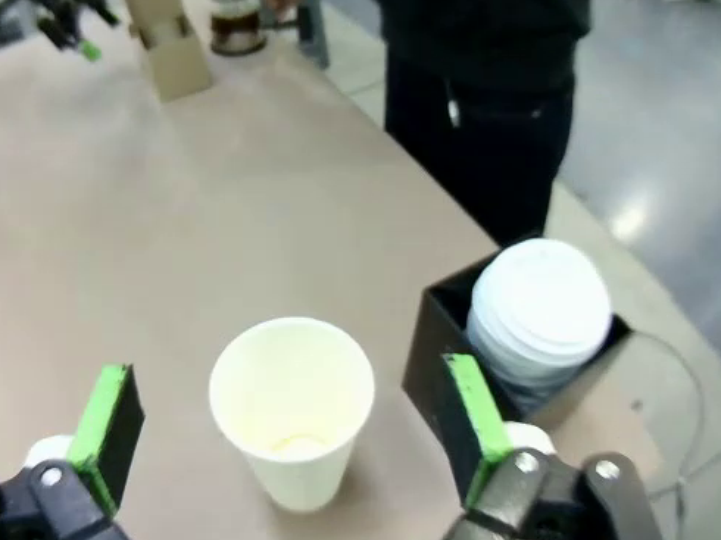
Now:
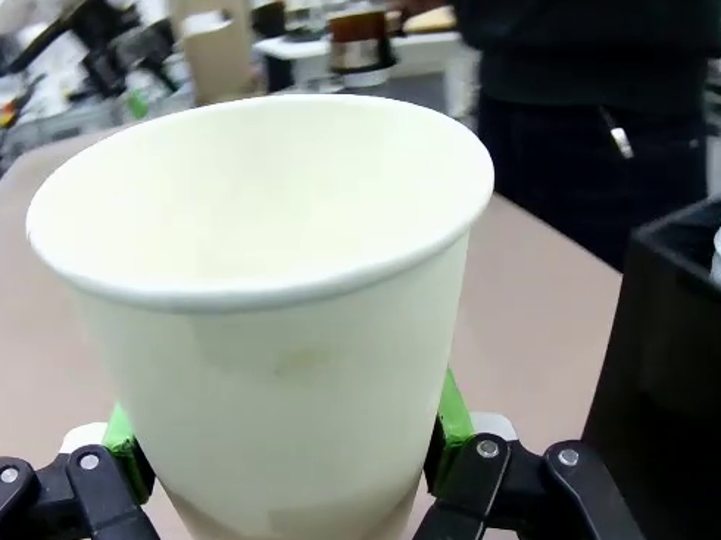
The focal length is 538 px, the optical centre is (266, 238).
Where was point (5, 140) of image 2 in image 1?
out of view
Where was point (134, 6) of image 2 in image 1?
out of view
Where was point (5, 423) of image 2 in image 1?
[67, 350]
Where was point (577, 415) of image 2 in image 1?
hidden
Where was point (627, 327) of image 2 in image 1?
[419, 322]
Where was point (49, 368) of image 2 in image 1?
[82, 303]
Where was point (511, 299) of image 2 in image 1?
[385, 235]
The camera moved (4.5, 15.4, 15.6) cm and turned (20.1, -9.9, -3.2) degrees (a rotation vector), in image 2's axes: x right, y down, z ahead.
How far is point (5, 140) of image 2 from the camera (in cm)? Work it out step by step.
Match in image 1: out of view, so can't triangulate
Estimated depth ≈ 211.6 cm
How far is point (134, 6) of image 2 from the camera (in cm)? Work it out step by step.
Match in image 1: out of view, so can't triangulate
Estimated depth ≈ 62.0 cm
